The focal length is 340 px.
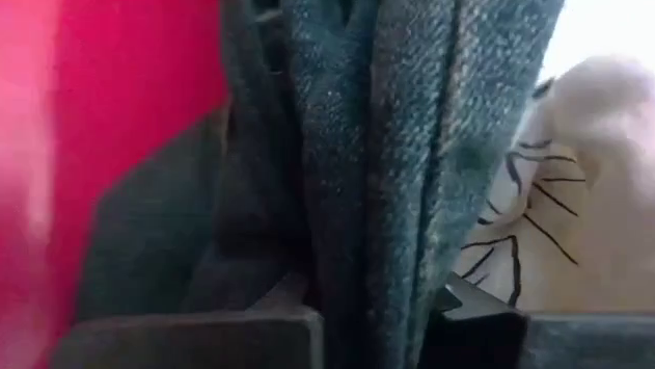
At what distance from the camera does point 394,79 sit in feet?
0.20

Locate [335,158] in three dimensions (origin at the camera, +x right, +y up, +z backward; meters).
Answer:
(0.002, 0.005, -0.068)

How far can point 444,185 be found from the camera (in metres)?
0.06

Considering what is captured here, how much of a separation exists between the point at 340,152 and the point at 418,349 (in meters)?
0.04

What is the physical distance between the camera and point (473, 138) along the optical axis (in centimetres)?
6.3

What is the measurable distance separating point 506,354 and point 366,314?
0.103ft

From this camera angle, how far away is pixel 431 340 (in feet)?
0.20

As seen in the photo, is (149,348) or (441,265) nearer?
(149,348)

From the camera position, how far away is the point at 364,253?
2.68 inches

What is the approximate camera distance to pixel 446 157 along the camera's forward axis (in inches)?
2.46

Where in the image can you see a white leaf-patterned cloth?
[563, 194]

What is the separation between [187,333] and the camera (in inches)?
1.40

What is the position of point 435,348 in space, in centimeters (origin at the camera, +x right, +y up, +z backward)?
(2.0, -3.0, -6.1)

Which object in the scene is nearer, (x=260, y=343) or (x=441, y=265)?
(x=260, y=343)

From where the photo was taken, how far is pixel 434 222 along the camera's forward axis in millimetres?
65

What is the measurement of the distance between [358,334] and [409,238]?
0.91 inches

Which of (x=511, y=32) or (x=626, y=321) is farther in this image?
(x=511, y=32)
